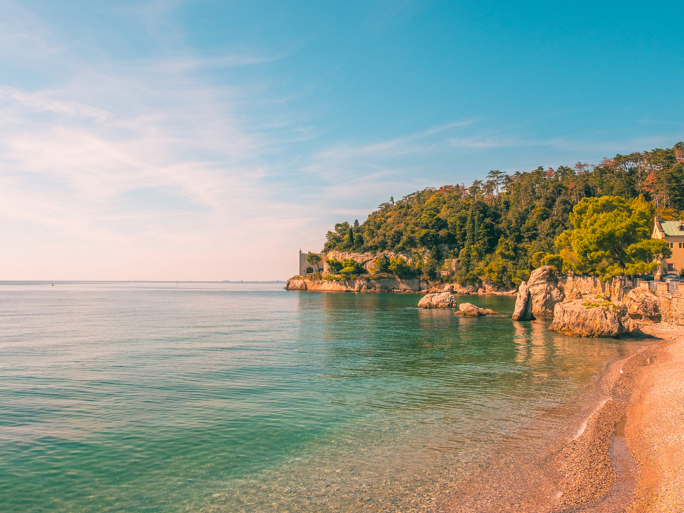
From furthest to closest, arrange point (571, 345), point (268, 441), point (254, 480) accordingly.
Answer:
1. point (571, 345)
2. point (268, 441)
3. point (254, 480)

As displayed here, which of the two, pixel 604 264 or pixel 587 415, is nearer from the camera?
pixel 587 415

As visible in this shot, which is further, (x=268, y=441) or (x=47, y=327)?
(x=47, y=327)

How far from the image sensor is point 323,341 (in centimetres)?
4196

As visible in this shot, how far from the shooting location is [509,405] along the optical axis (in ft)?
62.2

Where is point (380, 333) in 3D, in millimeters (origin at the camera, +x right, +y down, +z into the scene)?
(4380, 8933, 47322)

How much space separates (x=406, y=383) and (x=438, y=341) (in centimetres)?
1774

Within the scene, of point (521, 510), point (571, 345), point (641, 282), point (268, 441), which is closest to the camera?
point (521, 510)

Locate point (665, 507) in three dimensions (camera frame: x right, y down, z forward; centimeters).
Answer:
(751, 585, 959)

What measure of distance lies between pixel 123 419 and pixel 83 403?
12.7 ft

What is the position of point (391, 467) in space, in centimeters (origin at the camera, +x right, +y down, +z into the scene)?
(153, 651, 1270)

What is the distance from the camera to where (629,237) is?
197ft

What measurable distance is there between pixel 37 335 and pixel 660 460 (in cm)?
5207

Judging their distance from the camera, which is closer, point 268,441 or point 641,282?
point 268,441

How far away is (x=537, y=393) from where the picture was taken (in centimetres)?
2094

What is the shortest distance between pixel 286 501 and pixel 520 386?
53.0 feet

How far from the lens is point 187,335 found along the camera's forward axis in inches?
1770

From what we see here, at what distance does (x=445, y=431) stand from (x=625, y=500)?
6.18m

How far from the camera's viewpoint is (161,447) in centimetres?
1429

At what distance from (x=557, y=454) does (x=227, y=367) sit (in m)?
20.9

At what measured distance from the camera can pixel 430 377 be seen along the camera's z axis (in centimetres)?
2506

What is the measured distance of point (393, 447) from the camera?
14220 mm

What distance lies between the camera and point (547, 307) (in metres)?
59.7
